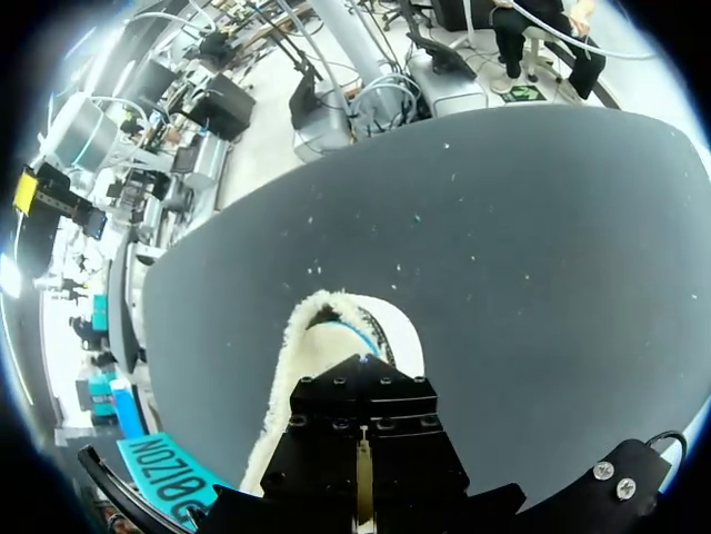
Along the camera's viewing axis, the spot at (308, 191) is 19.9 centimetres out.
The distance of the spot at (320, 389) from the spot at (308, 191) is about 17.0 centimetres.
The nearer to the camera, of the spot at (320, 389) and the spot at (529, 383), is the spot at (320, 389).
